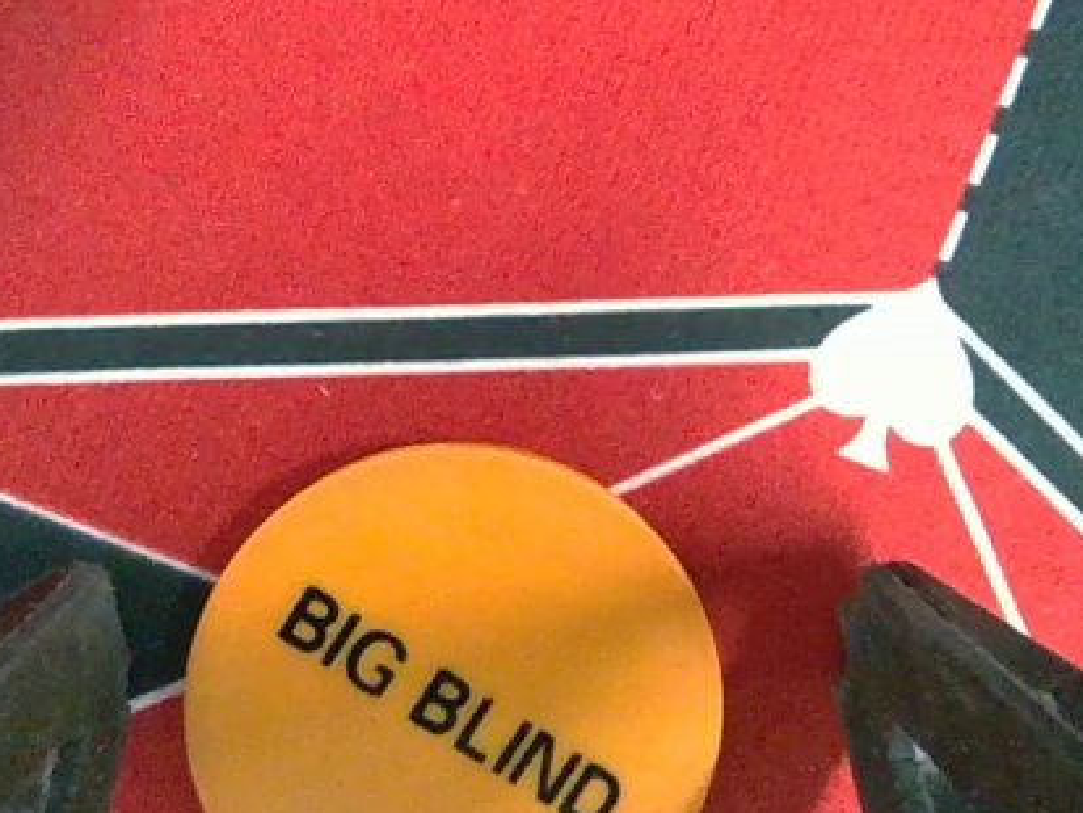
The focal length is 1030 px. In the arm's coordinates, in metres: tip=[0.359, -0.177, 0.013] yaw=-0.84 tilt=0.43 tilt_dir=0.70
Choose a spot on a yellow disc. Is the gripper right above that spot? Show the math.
Yellow disc: at (457, 683)
Spot straight below the gripper: (478, 630)
Offset right in the image ~ -0.002 m
Offset up in the image ~ -0.002 m
Image right, in the arm's axes = (cos(yaw), sin(yaw)) = (cos(-0.84), sin(-0.84)) = (0.667, -0.745)
Image up, in the arm's axes = (-sin(yaw), cos(yaw)) = (0.745, 0.667)
Move = offset right * image right + offset up * image up = -0.002 * (0.667, -0.745) + (-0.002) * (0.745, 0.667) = (-0.003, 0.000) m
Goal = tip + move = (0.359, -0.177) + (-0.003, 0.000) = (0.356, -0.177) m
Length of the move = sqrt((-0.003)**2 + 0.000**2) = 0.003 m
Lined up (within 0.02 m)? 0.003 < 0.02, so yes
